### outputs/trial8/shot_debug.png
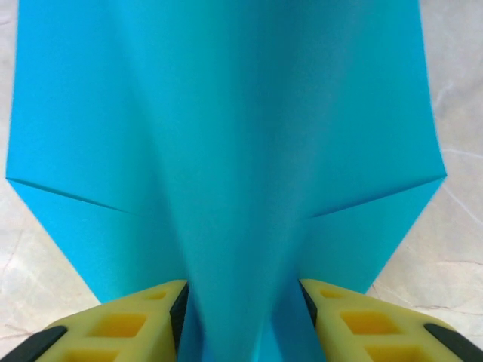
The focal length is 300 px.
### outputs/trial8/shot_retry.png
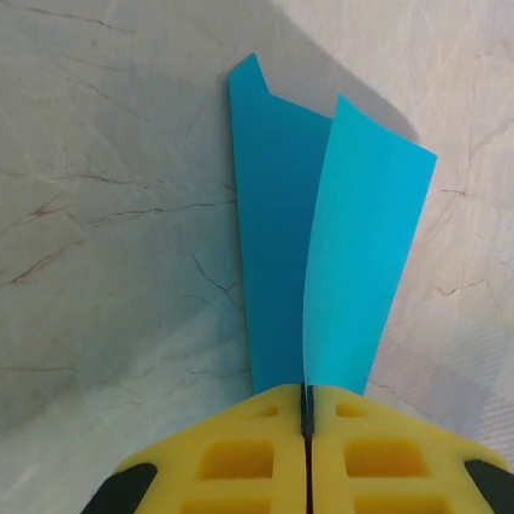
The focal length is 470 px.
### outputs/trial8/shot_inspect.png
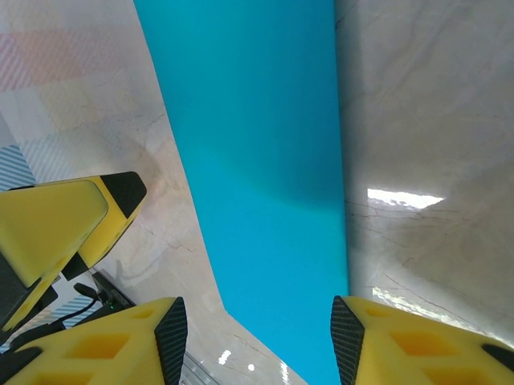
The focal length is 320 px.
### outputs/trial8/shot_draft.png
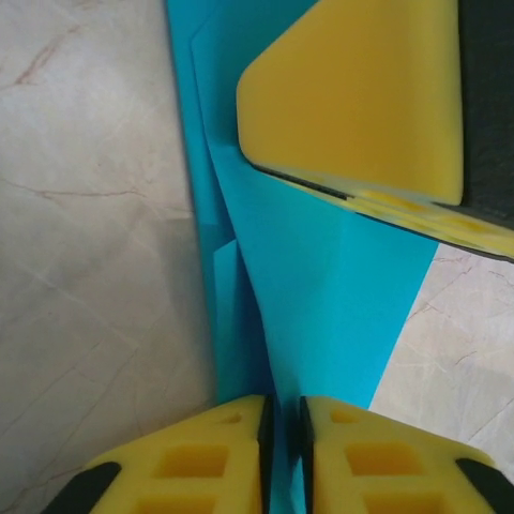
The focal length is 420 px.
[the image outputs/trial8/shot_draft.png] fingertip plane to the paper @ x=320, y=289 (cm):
2.2
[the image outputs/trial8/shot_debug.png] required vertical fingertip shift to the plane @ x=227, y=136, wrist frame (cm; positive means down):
-5.1
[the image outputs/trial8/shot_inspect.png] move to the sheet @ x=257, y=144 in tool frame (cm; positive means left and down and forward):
+0.0, -3.7, +4.6
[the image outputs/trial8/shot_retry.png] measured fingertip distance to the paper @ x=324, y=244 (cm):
5.2
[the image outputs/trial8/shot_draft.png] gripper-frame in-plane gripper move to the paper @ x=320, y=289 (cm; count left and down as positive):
-0.9, -2.0
